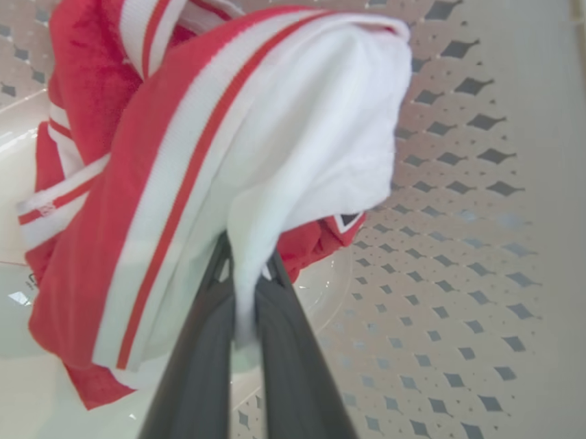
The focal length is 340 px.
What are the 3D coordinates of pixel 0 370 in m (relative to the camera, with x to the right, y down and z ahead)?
(-0.147, 0.077, 0.151)

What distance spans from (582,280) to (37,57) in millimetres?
206

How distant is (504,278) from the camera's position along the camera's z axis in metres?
0.140

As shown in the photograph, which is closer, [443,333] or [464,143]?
[464,143]

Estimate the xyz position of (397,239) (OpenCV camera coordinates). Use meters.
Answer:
(0.053, 0.010, 0.178)

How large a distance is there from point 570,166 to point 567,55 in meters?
0.032

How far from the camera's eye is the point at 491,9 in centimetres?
9.1

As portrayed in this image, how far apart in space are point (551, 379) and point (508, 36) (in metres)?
0.117

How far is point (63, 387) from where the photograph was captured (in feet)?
0.543

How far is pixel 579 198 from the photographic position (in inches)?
4.18

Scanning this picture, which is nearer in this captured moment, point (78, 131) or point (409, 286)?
point (78, 131)

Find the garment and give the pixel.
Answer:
(159, 155)

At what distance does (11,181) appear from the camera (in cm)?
14.1

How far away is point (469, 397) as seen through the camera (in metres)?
0.144

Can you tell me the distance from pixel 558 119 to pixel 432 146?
0.040m

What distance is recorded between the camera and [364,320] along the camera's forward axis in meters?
0.194

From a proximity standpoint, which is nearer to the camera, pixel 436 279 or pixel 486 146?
pixel 486 146

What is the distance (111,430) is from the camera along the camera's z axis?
0.595 ft

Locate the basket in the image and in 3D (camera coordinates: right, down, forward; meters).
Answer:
(502, 320), at (0.083, 0.040, 0.143)
